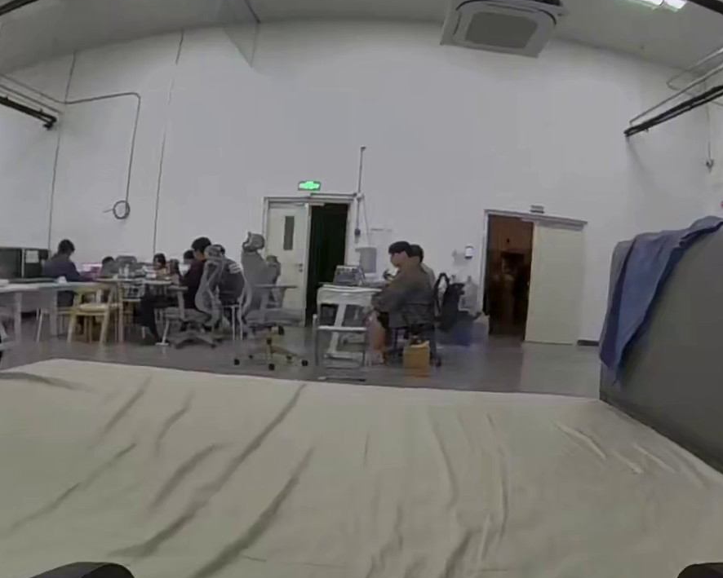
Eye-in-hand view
The spot at pixel (x=298, y=480) is how far from the camera?
2.2 feet, roughly.

How far away from the viewer does the spot at pixel (x=538, y=262) sit?
Maybe 23.2 feet.

Is the spot at pixel (x=654, y=206) at less than 50 feet from the camera?
yes

what depth is the spot at pixel (x=578, y=64) at
22.4 feet, roughly.

how far is it the spot at pixel (x=578, y=64) to the spot at pixel (x=434, y=65)
I'd say 8.1 feet.

